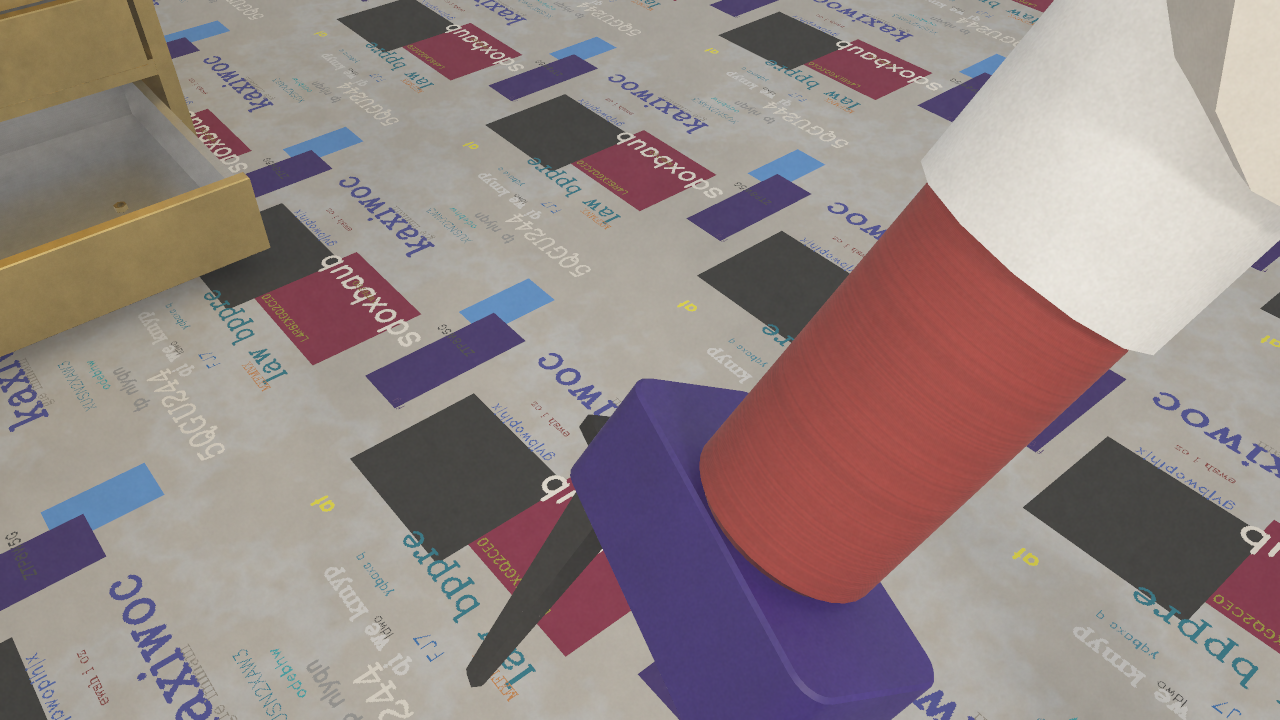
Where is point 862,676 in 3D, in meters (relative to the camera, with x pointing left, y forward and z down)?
(-0.044, 0.201, 0.062)

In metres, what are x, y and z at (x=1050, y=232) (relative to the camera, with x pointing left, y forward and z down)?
(-0.064, 0.160, -0.020)

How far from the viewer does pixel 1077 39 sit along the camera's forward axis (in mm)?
159

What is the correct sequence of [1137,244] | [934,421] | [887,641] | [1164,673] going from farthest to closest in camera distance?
[1164,673], [887,641], [934,421], [1137,244]

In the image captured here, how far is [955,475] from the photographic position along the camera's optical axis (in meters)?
0.188

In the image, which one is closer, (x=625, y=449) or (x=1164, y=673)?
(x=625, y=449)

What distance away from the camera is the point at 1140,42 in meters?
0.151

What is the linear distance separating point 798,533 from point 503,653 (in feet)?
0.438

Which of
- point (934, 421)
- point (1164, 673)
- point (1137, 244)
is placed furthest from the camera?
point (1164, 673)

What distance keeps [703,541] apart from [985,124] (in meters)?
0.098

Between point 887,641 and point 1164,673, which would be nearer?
point 887,641

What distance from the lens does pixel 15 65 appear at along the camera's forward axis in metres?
0.835

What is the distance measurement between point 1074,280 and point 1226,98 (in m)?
0.036

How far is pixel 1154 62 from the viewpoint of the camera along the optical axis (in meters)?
0.150

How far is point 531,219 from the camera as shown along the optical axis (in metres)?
0.908

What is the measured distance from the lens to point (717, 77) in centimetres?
110.2

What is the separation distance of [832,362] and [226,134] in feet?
3.160

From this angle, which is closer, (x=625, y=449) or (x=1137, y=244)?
(x=1137, y=244)

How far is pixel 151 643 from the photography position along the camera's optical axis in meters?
0.594

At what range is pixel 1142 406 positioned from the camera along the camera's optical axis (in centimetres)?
73.7

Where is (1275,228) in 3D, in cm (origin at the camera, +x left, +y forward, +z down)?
(-9.9, 16.0, -2.0)

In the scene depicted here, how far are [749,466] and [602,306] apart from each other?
62.2cm

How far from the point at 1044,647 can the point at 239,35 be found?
41.53 inches
